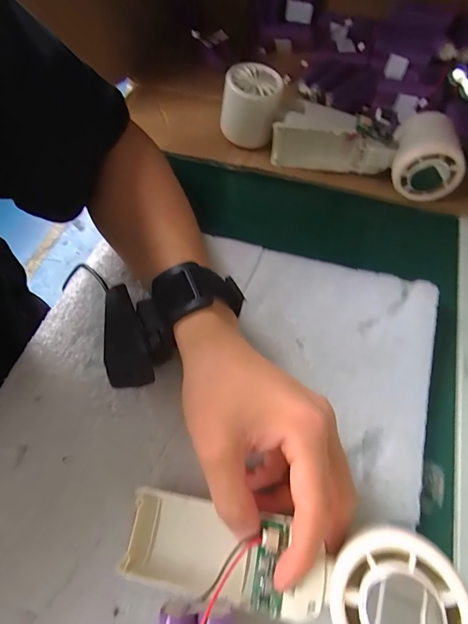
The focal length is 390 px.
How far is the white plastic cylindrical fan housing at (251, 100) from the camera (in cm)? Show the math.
Endpoints: (251, 61), (251, 149)
Real size: about 8.5 cm
Size in the image = 149 - 61 = 88 px
Depth = focal length * real size / size in the image = 390 * 8.5 / 88 = 37.7 cm
